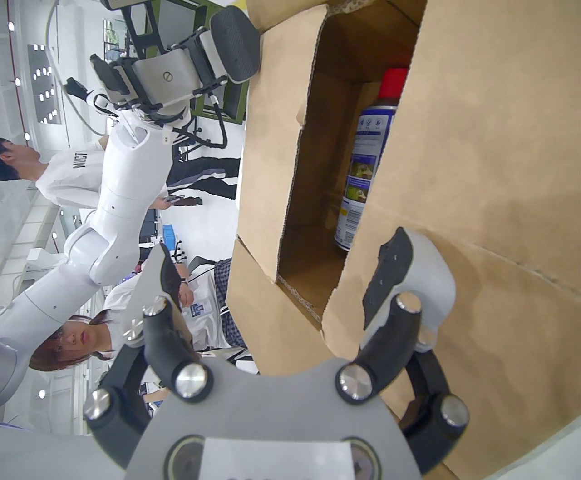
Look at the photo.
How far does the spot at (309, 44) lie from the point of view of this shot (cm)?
14.9
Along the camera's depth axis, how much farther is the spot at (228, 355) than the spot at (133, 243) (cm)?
59.1
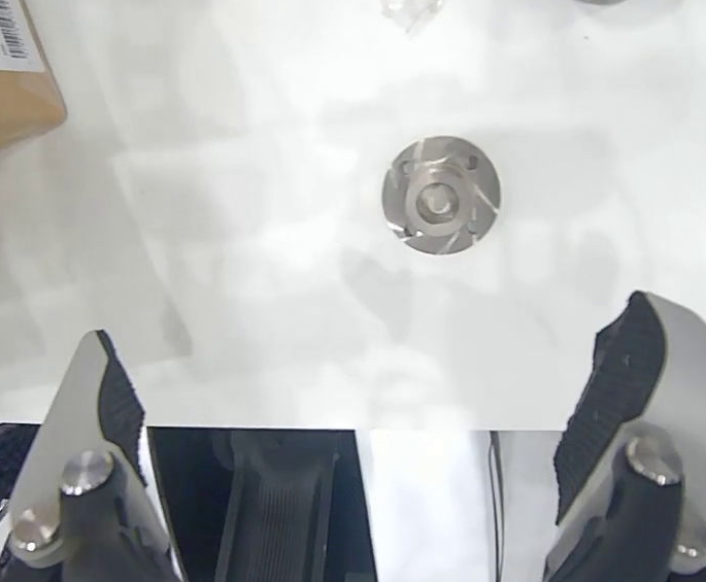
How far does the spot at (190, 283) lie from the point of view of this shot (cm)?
29.4
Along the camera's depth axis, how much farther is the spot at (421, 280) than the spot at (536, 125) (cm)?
4.0
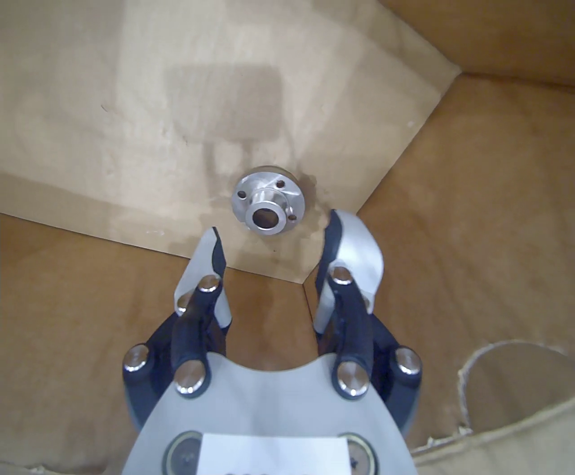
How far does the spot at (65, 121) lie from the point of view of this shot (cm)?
12.5
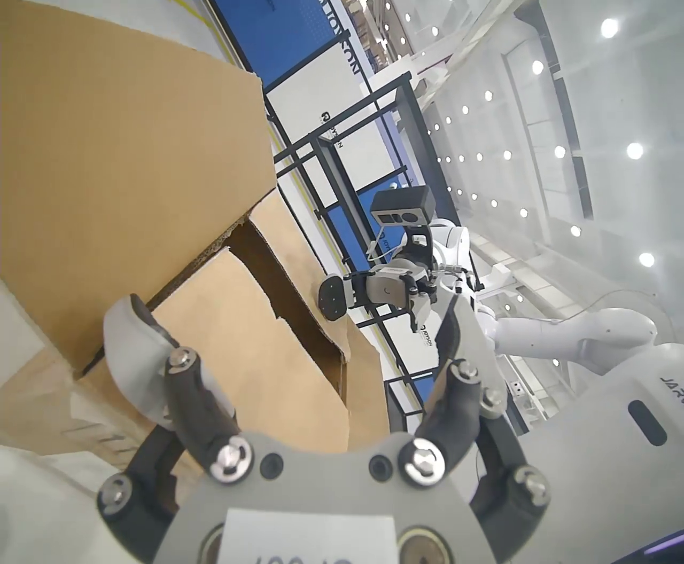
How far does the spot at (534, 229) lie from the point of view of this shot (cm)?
506.4
